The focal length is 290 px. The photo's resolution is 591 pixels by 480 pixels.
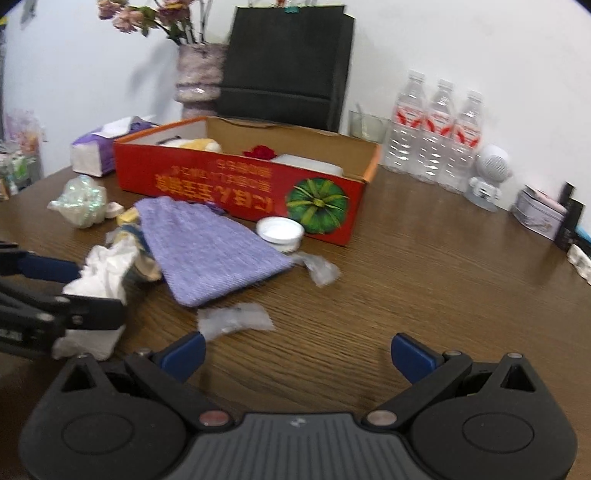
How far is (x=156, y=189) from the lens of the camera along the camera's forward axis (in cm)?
32.4

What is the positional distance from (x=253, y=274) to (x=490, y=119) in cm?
59.6

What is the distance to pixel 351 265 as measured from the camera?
257 millimetres

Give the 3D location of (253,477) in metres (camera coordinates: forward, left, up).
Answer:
(0.035, 0.007, -0.040)

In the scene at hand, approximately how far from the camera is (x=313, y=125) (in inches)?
20.53

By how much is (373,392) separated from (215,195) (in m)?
0.244

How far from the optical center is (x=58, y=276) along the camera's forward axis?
17.5 centimetres

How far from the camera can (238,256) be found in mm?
225

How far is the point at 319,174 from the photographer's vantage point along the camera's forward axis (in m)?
0.250

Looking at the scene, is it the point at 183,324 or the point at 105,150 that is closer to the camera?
the point at 183,324

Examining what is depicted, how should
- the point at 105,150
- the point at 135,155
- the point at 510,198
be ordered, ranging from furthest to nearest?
the point at 510,198 > the point at 105,150 > the point at 135,155

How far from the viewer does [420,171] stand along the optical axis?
55.7 cm

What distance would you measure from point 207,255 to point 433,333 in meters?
0.187

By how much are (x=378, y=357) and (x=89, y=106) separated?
1307mm

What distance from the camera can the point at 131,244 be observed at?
0.576ft

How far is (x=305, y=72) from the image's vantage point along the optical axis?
1.571ft

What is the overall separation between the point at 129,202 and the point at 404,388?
0.358m

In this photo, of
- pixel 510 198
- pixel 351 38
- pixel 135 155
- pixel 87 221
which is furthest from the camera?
pixel 510 198

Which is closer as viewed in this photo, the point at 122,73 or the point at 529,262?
the point at 529,262

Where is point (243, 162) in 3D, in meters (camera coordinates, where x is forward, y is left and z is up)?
(0.268, 0.051, 0.075)

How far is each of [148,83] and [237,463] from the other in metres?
0.999

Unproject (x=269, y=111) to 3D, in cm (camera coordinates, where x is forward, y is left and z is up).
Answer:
(54.3, 5.3, 26.6)

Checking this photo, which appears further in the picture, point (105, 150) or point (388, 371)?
point (105, 150)
